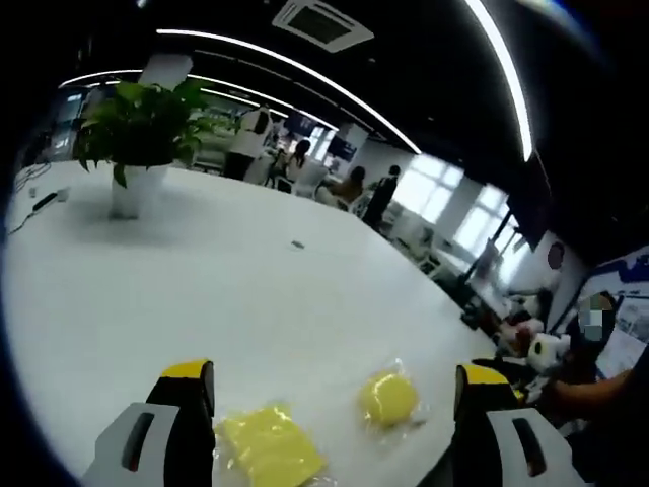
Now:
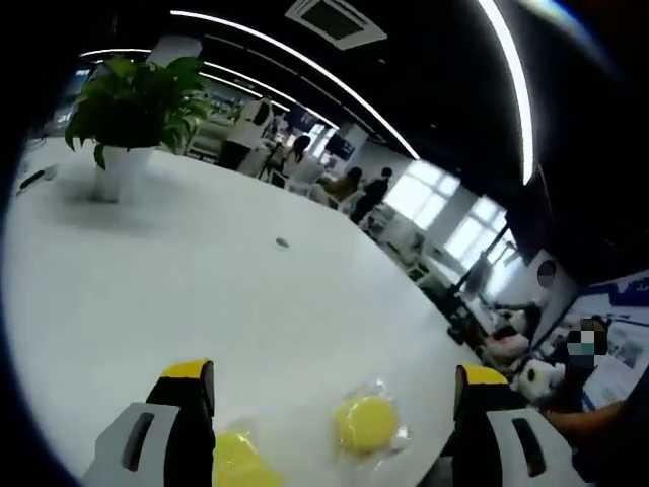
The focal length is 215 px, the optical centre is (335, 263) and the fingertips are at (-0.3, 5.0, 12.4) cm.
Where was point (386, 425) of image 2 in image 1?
[407, 400]
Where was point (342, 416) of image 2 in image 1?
[367, 392]
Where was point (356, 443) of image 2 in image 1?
[382, 416]
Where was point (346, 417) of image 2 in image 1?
[372, 392]
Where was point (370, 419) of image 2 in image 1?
[393, 394]
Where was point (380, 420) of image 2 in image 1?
[402, 395]
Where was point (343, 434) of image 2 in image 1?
[369, 408]
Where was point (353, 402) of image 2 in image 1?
[376, 379]
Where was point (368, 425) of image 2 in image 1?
[392, 400]
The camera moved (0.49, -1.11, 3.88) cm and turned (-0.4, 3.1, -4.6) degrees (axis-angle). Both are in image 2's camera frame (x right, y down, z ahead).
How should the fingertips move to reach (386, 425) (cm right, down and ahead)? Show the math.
In image 1: (407, 400)
Lens distortion: too large to triangulate
Depth: about 21.0 cm
Right of the camera: about 6.5 cm
Down from the camera: about 20.6 cm
From the fingertips = (right, down, depth) - fingertips = (6.5, 20.6, 21.0) - (-0.3, 5.0, 12.4) = (6.8, 15.6, 8.6) cm
Between the fingers? no
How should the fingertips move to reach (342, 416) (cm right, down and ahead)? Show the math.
In image 1: (367, 392)
Lens distortion: too large to triangulate
Depth: about 21.0 cm
Right of the camera: about 0.8 cm
Down from the camera: about 18.3 cm
From the fingertips = (right, down, depth) - fingertips = (0.8, 18.3, 21.0) - (-0.3, 5.0, 12.4) = (1.1, 13.3, 8.6) cm
Between the fingers? no
